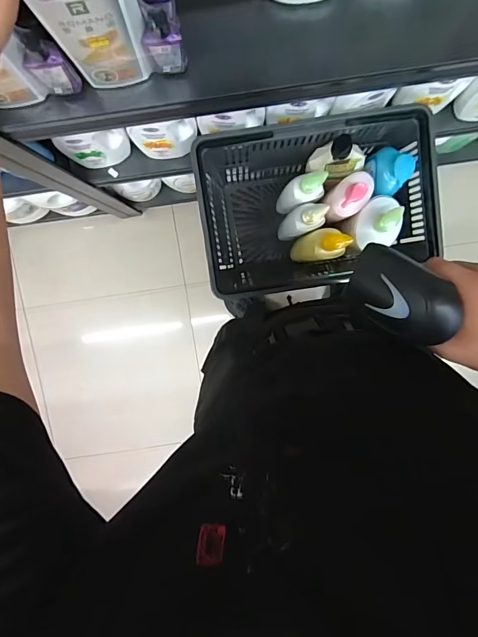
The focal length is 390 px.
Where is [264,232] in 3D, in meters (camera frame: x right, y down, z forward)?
(0.069, -0.229, 1.039)

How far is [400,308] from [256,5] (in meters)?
0.470

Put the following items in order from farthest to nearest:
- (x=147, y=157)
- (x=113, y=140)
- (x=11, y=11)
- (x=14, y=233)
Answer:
(x=14, y=233), (x=147, y=157), (x=113, y=140), (x=11, y=11)

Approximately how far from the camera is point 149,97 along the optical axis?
57.5cm

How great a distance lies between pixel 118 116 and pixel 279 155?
38.7 cm

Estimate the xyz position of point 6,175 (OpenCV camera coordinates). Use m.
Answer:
(-0.496, -0.305, 0.831)

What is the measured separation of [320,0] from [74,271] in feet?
4.249

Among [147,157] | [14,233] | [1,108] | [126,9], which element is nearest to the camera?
[126,9]

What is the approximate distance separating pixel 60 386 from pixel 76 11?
1.420 m

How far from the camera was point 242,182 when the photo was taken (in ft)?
3.322

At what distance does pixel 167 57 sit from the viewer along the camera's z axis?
1.624 ft

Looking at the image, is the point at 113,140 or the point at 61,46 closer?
the point at 61,46

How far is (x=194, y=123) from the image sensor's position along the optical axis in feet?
2.596

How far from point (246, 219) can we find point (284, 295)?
38.1cm

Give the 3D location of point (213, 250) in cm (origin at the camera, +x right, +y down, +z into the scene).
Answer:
(-5.2, -14.1, 80.4)

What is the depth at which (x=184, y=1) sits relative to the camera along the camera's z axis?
67.0cm

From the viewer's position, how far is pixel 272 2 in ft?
1.716

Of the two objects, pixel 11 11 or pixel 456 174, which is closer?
pixel 11 11

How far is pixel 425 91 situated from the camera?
0.775 meters

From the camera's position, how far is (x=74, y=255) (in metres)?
1.524

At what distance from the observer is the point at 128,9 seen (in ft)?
1.349

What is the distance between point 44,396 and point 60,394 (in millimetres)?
63

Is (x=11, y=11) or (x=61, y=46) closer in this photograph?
(x=11, y=11)
